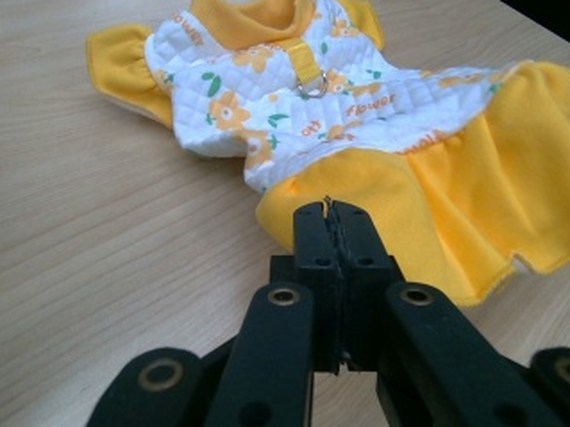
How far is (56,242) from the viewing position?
200 millimetres

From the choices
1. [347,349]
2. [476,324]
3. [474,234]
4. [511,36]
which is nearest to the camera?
[347,349]

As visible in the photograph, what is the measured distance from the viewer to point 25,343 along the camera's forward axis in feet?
0.562

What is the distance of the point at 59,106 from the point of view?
254mm

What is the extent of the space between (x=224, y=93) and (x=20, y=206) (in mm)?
132

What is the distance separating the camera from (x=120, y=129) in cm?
25.1

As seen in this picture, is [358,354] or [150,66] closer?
[358,354]

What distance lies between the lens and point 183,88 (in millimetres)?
238

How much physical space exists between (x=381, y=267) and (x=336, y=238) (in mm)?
17

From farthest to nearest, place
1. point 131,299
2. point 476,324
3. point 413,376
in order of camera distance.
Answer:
point 476,324 > point 131,299 > point 413,376

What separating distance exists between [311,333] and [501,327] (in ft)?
0.633

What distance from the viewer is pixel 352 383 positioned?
0.184 meters

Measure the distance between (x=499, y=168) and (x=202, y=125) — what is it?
0.530ft

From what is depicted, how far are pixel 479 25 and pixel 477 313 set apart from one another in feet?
1.125

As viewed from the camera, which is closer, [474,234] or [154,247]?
[474,234]

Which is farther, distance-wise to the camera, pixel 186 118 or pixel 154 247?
pixel 186 118

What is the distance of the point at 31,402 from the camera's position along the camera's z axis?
0.523 ft

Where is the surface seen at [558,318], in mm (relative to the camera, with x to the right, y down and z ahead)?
(158, 61, 221)

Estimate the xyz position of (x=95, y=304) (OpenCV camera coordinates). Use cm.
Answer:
(-9.1, 4.4, 18.6)

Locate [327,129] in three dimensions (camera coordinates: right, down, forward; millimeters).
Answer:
(26, -51, 235)

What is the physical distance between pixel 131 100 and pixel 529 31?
0.435 meters

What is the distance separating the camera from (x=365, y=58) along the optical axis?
12.26 inches

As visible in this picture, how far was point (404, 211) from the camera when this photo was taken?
136mm
